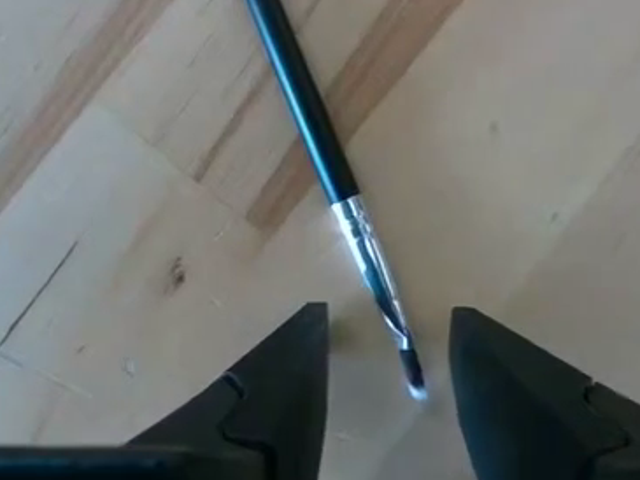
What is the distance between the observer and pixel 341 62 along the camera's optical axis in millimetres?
106

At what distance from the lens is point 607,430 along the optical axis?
0.061m

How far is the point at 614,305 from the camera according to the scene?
107 millimetres

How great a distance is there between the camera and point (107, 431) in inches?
4.19

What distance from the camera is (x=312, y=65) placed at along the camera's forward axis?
10.6 cm

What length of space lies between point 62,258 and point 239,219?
0.033m

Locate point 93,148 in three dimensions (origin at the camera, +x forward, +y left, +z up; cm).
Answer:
(10.6, 4.2, 1.7)

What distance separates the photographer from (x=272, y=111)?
10.6 cm

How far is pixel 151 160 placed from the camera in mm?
106

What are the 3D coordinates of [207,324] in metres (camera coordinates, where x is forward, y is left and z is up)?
(0.106, 0.021, -0.016)

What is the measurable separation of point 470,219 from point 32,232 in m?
0.082

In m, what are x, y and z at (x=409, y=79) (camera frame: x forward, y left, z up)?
(0.106, -0.017, 0.030)

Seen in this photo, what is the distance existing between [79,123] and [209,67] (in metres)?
0.026

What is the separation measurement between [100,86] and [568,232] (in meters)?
0.092

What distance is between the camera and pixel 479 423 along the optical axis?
0.287 feet

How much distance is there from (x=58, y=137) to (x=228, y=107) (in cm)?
3.2

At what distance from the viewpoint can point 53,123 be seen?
0.348 ft
